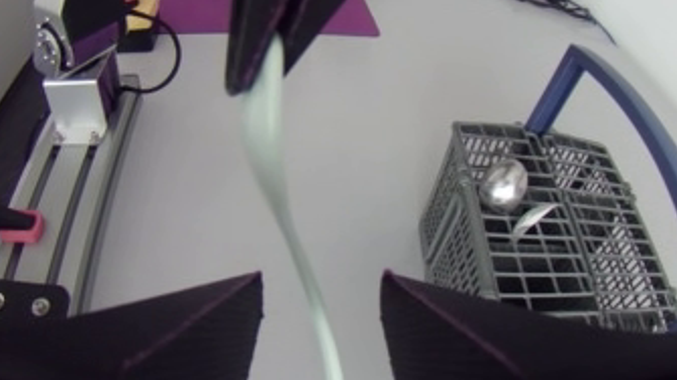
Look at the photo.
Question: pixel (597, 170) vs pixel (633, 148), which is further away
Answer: pixel (633, 148)

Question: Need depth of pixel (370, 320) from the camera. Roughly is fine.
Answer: 35cm

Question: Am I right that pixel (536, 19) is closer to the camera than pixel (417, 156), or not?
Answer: no

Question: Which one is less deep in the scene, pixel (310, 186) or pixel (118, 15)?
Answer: pixel (118, 15)

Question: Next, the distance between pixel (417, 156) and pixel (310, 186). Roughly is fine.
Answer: 13cm

